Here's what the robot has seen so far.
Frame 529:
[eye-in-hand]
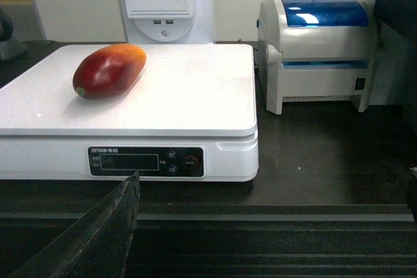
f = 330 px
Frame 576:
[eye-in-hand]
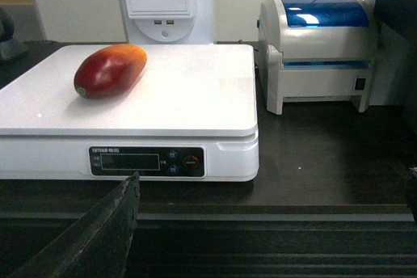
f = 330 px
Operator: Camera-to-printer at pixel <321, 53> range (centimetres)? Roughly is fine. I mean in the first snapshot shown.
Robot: Approximately 50 cm.
